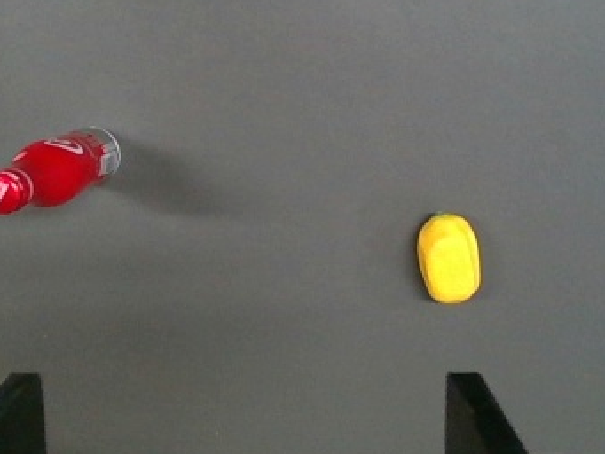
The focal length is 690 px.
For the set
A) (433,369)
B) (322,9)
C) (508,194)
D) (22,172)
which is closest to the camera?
(22,172)

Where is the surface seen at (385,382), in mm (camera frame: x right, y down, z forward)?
(78, 145, 666)

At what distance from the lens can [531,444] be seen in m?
0.681

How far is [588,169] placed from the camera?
0.616 metres

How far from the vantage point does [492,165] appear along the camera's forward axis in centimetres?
61.5

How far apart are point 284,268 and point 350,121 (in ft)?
0.487

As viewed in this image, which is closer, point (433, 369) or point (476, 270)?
point (476, 270)

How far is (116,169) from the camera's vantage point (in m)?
0.617

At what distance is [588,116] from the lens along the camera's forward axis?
60.4cm

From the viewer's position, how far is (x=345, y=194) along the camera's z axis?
62.2 centimetres

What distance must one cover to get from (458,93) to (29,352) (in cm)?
46.9

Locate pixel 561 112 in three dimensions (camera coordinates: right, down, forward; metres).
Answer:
(0.229, -0.102, 0.603)

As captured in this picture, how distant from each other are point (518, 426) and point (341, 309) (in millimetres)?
205

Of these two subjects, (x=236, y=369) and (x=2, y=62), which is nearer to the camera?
(x=2, y=62)

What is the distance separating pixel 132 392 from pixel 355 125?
333 millimetres

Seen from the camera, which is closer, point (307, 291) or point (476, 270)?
point (476, 270)

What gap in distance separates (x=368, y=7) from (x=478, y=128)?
0.475 ft

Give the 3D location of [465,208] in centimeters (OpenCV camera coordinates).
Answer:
(14.7, -1.8, 62.4)

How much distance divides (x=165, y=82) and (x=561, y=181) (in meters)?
0.365

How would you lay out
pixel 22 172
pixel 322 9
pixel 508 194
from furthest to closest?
pixel 508 194 → pixel 322 9 → pixel 22 172

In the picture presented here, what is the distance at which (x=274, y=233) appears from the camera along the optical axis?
2.070ft

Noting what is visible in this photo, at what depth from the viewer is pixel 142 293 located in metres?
0.646

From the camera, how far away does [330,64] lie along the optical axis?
59.3 centimetres
